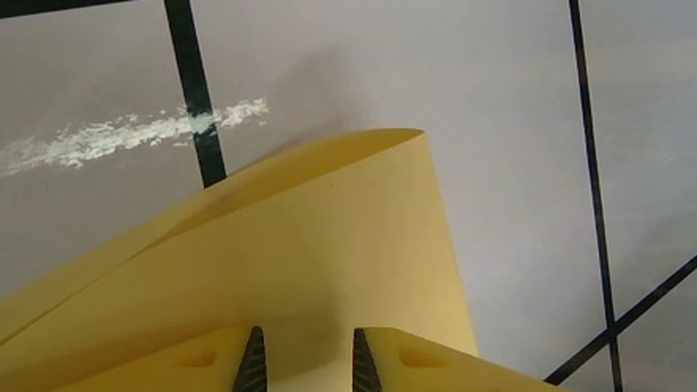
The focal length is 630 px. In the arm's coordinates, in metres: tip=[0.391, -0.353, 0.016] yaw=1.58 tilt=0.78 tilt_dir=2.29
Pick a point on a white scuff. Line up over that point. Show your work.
White scuff: pixel (120, 139)
Where the gripper would land: (287, 346)
Error right in the picture ≈ -0.027 m
Error up in the picture ≈ 0.032 m
Picture right, in the arm's axes = (cos(yaw), sin(yaw)) = (cos(1.58), sin(1.58)) = (-0.009, 1.000)
Picture up, in the arm's axes = (-sin(yaw), cos(yaw)) = (-1.000, -0.009)
Move = error right * picture right + error up * picture up = -0.027 * (-0.009, 1.000) + 0.032 * (-1.000, -0.009) = (-0.032, -0.027) m
New position = tip + move = (0.391, -0.353) + (-0.032, -0.027) = (0.359, -0.380) m
Distance to move = sqrt((-0.032)^2 + (-0.027)^2) = 0.042 m
Already lined up (within 0.02 m)? 0.042 >= 0.02, so no
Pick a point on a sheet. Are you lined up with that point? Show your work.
Sheet: pixel (318, 252)
Where the gripper would land: (287, 346)
Error right in the picture ≈ 0.005 m
Error up in the picture ≈ 0.014 m
Picture right, in the arm's axes = (cos(yaw), sin(yaw)) = (cos(1.58), sin(1.58)) = (-0.009, 1.000)
Picture up, in the arm's axes = (-sin(yaw), cos(yaw)) = (-1.000, -0.009)
Move = error right * picture right + error up * picture up = 0.005 * (-0.009, 1.000) + 0.014 * (-1.000, -0.009) = (-0.014, 0.005) m
New position = tip + move = (0.391, -0.353) + (-0.014, 0.005) = (0.377, -0.348) m
Distance to move = sqrt((-0.014)^2 + 0.005^2) = 0.015 m
Lined up (within 0.02 m)? 0.015 < 0.02, so yes
